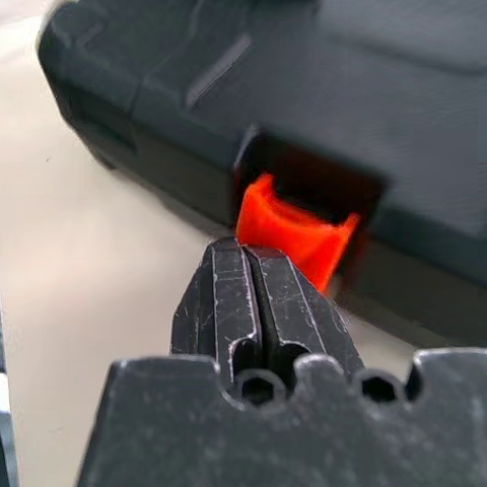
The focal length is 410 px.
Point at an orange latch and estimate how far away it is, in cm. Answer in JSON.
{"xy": [314, 242], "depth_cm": 10.0}
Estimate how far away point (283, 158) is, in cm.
10.7
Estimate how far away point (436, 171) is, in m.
0.095
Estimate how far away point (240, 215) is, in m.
0.113
